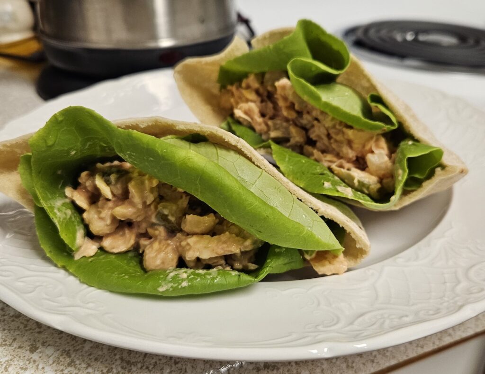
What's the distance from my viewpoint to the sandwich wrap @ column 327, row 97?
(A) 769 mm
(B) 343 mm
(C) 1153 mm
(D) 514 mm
B
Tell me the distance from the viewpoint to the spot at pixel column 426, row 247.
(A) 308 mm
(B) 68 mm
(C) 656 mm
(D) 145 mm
A
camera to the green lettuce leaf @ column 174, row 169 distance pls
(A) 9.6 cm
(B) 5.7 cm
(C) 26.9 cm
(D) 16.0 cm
C
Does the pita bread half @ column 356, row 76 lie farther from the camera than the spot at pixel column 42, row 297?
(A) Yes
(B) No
A
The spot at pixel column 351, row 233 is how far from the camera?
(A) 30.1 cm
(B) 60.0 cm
A
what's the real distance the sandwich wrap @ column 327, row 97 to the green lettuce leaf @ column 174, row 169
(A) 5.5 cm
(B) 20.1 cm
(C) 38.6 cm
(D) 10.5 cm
D
